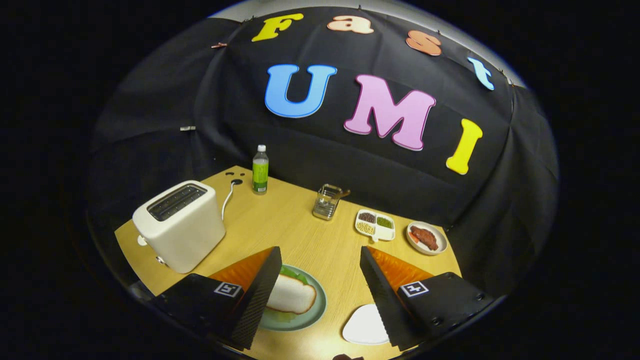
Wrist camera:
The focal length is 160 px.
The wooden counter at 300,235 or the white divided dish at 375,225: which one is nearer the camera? The wooden counter
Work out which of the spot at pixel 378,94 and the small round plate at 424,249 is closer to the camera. The small round plate at 424,249
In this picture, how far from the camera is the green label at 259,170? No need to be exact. 572 millimeters
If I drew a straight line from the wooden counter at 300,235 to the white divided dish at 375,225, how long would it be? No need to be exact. 258 millimeters
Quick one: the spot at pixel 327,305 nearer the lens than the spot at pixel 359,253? Yes
